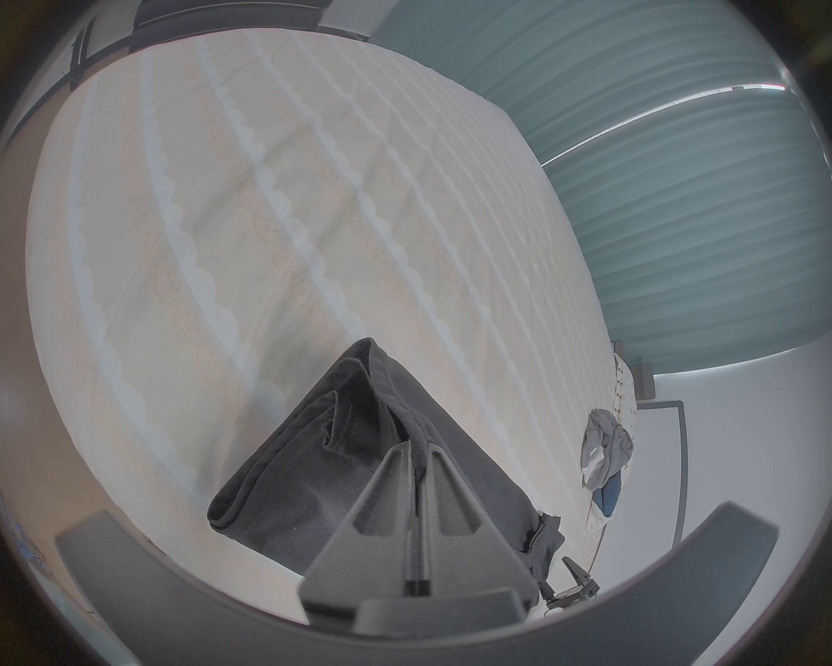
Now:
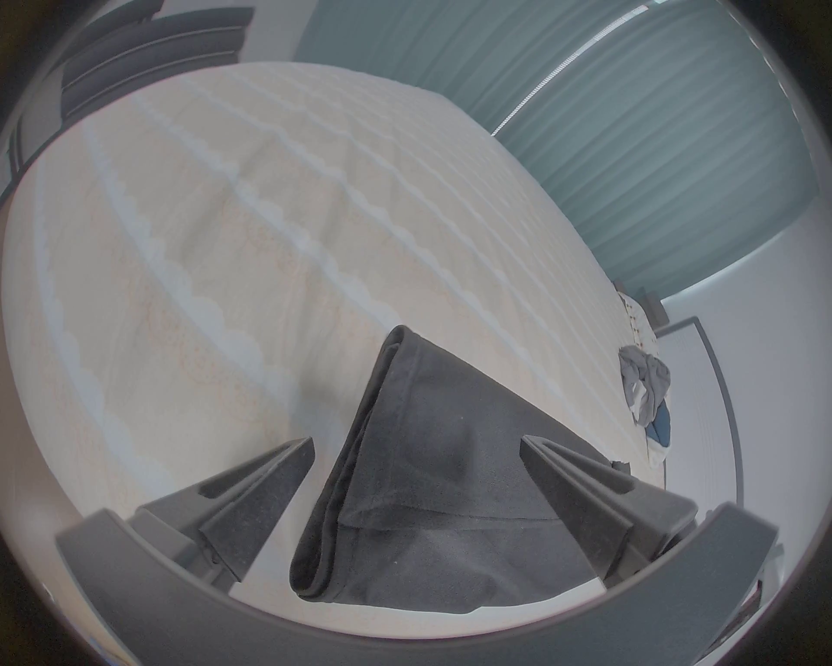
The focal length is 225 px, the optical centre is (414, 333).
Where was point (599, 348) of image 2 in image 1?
[569, 404]
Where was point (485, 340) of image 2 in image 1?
[441, 370]
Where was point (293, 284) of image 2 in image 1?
[279, 278]
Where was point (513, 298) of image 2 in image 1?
[489, 336]
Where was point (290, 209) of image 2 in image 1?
[299, 205]
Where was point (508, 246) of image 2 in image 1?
[505, 284]
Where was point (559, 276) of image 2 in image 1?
[551, 325]
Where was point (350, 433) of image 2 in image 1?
[289, 415]
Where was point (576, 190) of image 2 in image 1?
[606, 243]
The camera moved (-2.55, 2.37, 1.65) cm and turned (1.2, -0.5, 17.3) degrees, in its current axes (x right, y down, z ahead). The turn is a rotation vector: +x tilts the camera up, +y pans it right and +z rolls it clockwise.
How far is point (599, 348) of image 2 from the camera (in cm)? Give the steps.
Same point in image 1: (569, 404)
Lens distortion: too large to triangulate
Depth ≈ 40.7 cm
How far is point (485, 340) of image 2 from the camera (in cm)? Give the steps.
Same point in image 1: (441, 370)
Lens distortion: small
Corrected for the turn = (441, 370) rotated by (-1.2, 0.5, -17.3) degrees = (454, 365)
Shift in x = 454 − 485 = -31 px
Pixels from centre = 454 − 414 = 40 px
Depth = (focal length × move right − pixels from centre × move ahead) / shift = (225 × (-2.55) − 40 × 1.65) / (-31) = (-573.75 − 66) / (-31) = -639.75 / (-31) = 20.6 cm
